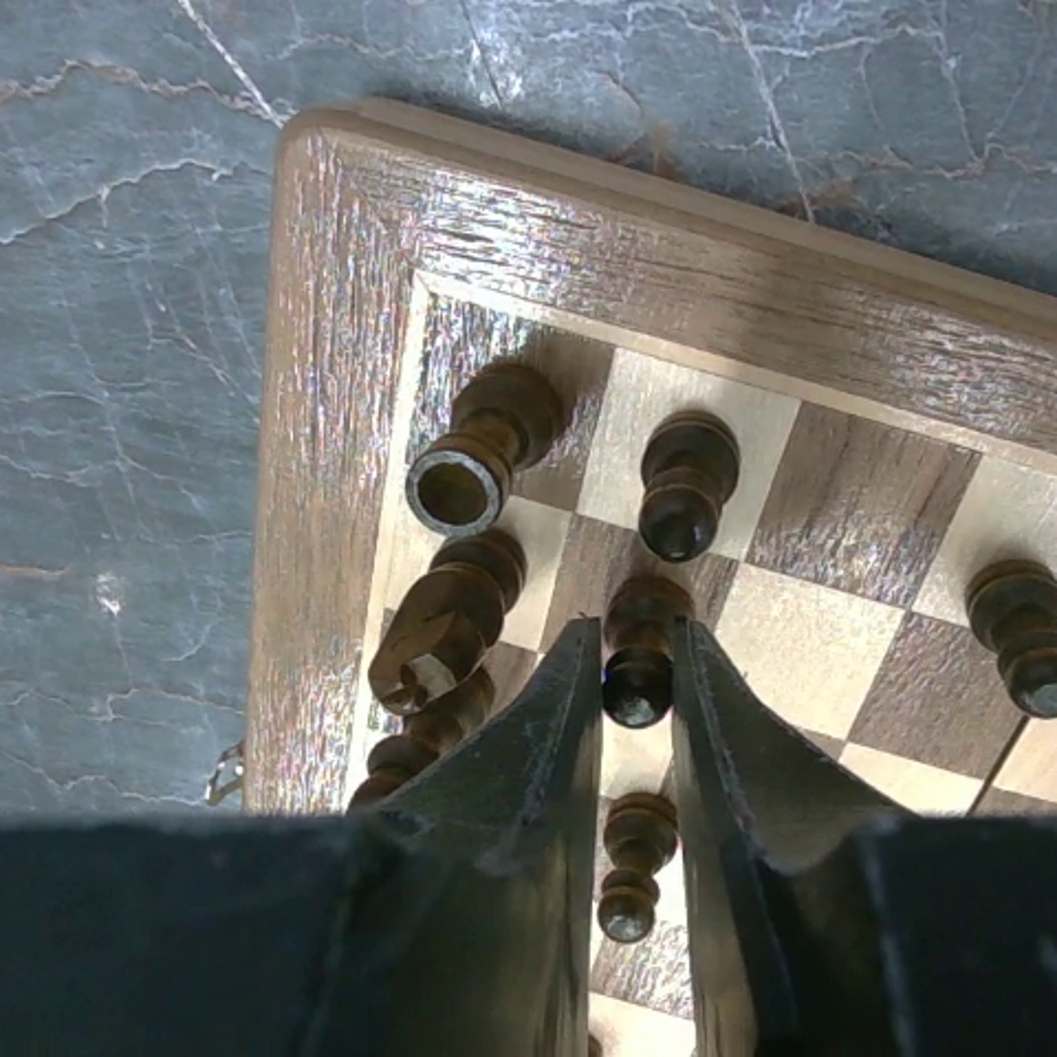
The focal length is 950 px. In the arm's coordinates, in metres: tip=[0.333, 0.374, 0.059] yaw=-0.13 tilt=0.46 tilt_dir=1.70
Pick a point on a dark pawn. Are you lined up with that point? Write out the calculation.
Dark pawn: at (690, 463)
Going straight down, the gripper lands at: (644, 611)
Error right in the picture ≈ 0.007 m
Error up in the picture ≈ 0.028 m
Picture right, in the arm's axes = (cos(yaw), sin(yaw)) = (cos(-0.13), sin(-0.13)) = (0.992, -0.130)
Picture up, in the arm's axes = (-sin(yaw), cos(yaw)) = (0.130, 0.992)
Move = error right × picture right + error up × picture up = 0.007 × (0.992, -0.130) + 0.028 × (0.130, 0.992) = (0.011, 0.027) m
Goal = tip + move = (0.333, 0.374) + (0.011, 0.027) = (0.344, 0.401) m
Length of the move = √(0.011² + 0.027²) = 0.029 m
Lined up (within 0.02 m)? 0.029 ≥ 0.02, so no
